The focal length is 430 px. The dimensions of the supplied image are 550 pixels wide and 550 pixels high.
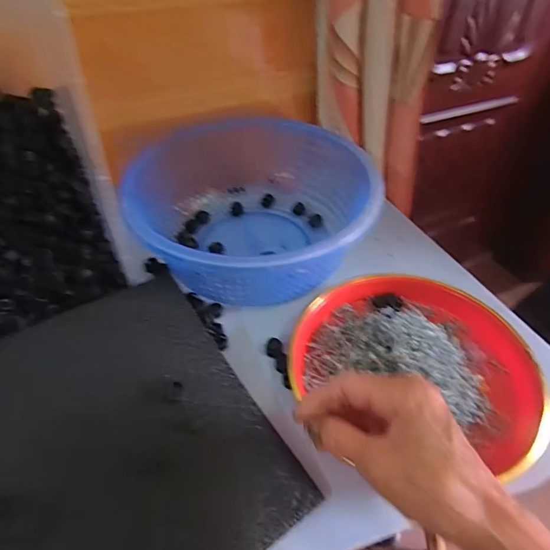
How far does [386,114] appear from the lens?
1.855ft

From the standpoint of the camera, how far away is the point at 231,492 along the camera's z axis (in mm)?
321

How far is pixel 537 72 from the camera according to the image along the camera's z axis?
108.6cm

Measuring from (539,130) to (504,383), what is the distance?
1.052 m

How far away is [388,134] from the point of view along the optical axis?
581 millimetres

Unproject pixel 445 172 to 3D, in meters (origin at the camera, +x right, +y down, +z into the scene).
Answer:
(0.461, -0.278, 1.150)

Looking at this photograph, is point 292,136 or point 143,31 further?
point 292,136

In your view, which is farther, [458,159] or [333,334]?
[458,159]

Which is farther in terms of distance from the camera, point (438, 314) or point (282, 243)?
point (282, 243)

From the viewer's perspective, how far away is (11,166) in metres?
0.402

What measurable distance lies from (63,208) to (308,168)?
1.046 ft

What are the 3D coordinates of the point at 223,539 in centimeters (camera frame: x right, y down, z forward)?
(-3.7, 18.9, 30.5)

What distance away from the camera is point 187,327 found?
39.4 centimetres

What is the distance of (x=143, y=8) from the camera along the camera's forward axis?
0.503 meters

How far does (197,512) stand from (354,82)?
50.5 cm

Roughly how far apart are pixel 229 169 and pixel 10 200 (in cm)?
28.5

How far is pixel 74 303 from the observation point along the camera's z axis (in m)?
0.377

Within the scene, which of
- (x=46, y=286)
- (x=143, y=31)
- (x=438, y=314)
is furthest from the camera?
(x=143, y=31)

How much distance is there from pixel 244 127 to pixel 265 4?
159 millimetres

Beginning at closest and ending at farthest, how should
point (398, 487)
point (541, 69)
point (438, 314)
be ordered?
point (398, 487) < point (438, 314) < point (541, 69)

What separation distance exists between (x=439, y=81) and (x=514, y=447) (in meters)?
0.888

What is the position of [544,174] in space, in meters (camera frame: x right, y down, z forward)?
(0.742, -0.277, 1.173)

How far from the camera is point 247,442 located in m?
0.342
